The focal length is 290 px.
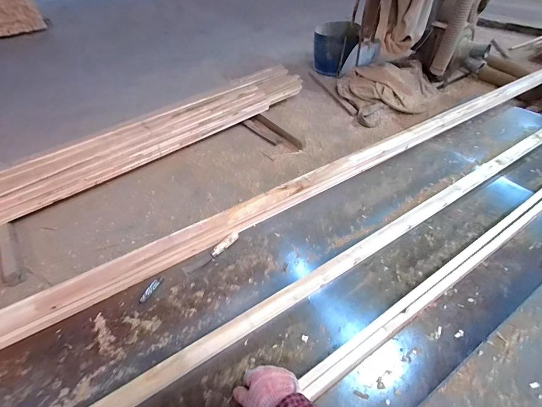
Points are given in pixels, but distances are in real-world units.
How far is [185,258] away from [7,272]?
1.665m

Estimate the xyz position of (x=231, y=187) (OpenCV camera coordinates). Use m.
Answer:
(-0.299, -0.119, 2.189)

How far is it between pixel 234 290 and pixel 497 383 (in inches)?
52.12

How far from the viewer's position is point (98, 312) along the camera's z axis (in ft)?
2.432

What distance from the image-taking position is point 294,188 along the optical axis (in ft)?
3.014

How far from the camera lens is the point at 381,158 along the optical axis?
43.41 inches

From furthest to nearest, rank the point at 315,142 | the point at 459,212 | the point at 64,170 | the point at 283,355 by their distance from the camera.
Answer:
1. the point at 315,142
2. the point at 64,170
3. the point at 459,212
4. the point at 283,355

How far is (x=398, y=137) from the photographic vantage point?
3.667 feet

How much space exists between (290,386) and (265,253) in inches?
14.49

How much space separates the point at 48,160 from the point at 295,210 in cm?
215.6

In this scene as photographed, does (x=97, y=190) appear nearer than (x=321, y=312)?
No

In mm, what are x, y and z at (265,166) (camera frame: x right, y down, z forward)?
(-47, -294, 2348)

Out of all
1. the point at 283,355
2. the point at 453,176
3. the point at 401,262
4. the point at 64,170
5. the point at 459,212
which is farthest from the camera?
the point at 64,170

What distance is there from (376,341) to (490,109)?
1386 mm

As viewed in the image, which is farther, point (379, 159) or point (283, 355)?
point (379, 159)

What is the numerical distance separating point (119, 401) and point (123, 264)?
29.6cm

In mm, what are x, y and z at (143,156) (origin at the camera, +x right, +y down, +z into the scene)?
(-1011, -376, 2313)

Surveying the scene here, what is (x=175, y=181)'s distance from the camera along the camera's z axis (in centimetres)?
224.0

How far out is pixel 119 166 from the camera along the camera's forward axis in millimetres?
2250

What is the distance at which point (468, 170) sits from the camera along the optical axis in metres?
1.077

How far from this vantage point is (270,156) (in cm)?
244.2

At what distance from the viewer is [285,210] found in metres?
0.951
